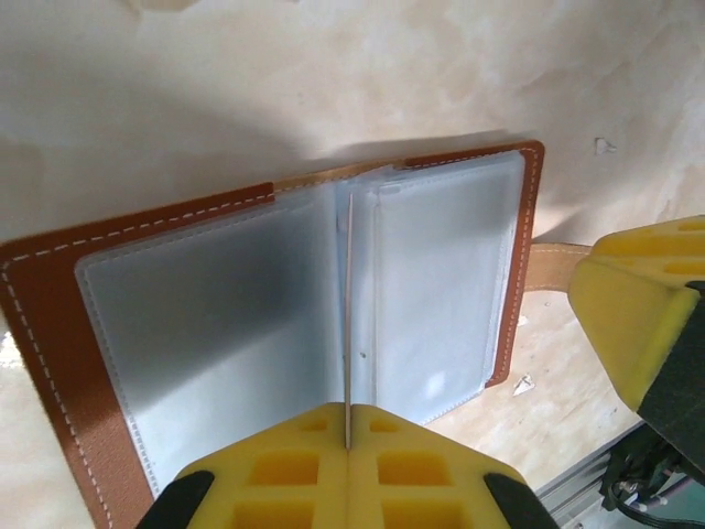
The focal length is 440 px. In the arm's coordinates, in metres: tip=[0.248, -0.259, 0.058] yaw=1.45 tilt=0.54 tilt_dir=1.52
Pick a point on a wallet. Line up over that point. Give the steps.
Wallet: pixel (182, 327)
Spot straight below the gripper: (280, 340)
Gap right in the picture ≈ -0.026 m
Gap up in the picture ≈ 0.012 m
Picture right, in the arm's axes = (cos(yaw), sin(yaw)) = (cos(1.45), sin(1.45)) = (0.121, 0.993)
Picture up, in the arm's axes = (-sin(yaw), cos(yaw)) = (-0.993, 0.121)
Move = gap right · picture right + gap up · picture up = -0.026 · (0.121, 0.993) + 0.012 · (-0.993, 0.121) = (-0.015, -0.024) m
New position = tip + move = (0.248, -0.259) + (-0.015, -0.024) = (0.233, -0.283) m
Distance to move = √((-0.015)² + (-0.024)²) = 0.028 m
Lined up to begin with (within 0.02 m)? 0.028 ≥ 0.02, so no
